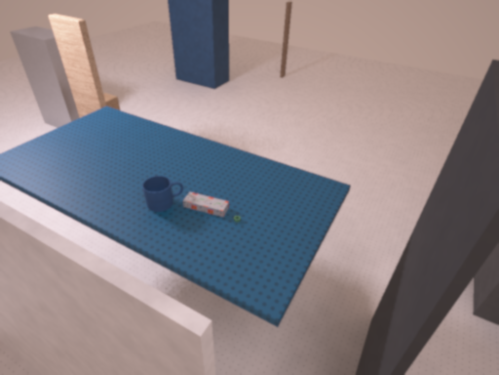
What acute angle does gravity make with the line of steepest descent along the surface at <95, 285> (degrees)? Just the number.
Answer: 0
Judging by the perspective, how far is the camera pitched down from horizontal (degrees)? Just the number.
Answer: 38
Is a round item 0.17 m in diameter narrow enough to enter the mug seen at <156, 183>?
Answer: no
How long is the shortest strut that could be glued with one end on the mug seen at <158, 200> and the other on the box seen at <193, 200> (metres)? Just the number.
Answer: 0.02
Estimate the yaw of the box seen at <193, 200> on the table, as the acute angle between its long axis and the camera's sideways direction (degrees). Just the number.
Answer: 19
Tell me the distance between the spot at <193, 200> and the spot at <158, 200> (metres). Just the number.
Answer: 0.11
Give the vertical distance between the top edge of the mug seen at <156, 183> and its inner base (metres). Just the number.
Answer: 0.07
